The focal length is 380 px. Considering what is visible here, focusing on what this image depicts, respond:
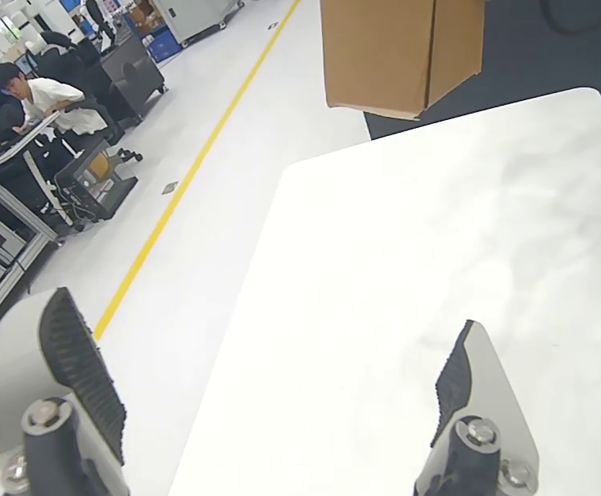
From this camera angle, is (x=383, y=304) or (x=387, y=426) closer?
(x=387, y=426)

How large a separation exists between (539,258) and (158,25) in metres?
6.808

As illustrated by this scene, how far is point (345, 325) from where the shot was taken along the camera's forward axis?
21.54 inches

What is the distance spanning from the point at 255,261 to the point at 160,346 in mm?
1214

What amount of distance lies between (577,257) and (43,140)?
3.497m

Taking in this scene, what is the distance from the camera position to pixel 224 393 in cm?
54.2

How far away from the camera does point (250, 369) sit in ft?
1.829

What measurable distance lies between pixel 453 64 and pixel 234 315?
1.616 ft

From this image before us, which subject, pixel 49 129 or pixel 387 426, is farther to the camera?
pixel 49 129

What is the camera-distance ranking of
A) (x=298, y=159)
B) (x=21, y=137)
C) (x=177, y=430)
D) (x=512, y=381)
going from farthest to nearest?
(x=21, y=137) → (x=298, y=159) → (x=177, y=430) → (x=512, y=381)

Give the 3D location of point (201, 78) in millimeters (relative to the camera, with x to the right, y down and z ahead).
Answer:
(-1093, -1860, 4377)

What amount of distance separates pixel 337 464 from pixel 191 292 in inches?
62.54

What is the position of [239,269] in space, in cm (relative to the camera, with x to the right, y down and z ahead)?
(-29.6, 10.3, 185.8)

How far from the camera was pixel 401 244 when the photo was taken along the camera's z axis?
61.5cm

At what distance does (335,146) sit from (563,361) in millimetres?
1989

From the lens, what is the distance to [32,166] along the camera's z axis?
273.1 centimetres

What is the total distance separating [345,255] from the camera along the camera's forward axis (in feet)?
2.125

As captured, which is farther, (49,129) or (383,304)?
(49,129)

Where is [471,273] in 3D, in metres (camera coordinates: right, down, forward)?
(0.230, 0.035, 0.528)

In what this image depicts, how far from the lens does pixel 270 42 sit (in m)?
4.113

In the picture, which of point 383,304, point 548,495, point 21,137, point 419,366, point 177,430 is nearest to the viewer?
point 548,495

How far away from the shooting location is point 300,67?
128.86 inches

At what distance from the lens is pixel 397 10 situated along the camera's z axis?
245mm
